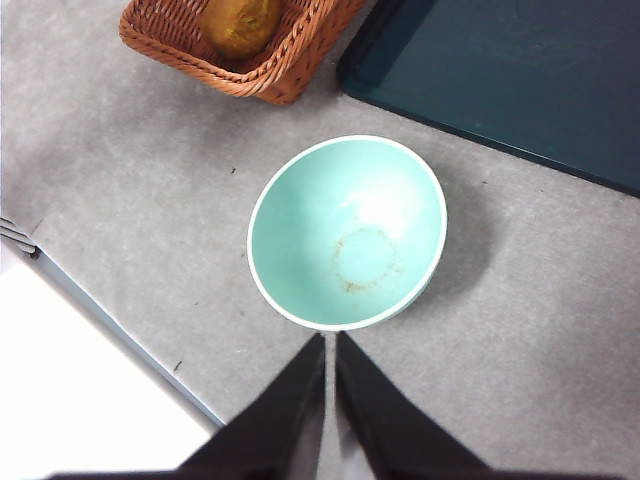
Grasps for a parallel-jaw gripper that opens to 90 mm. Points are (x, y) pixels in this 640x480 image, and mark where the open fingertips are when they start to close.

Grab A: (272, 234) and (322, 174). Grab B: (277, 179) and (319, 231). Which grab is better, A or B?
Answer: B

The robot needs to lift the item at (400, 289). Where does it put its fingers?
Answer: [[393, 218], [438, 162]]

